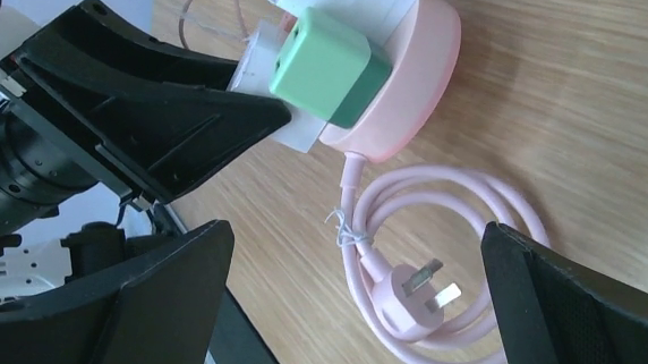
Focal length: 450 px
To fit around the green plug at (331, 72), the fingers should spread 47 millimetres.
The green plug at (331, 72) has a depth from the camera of 197 millimetres.
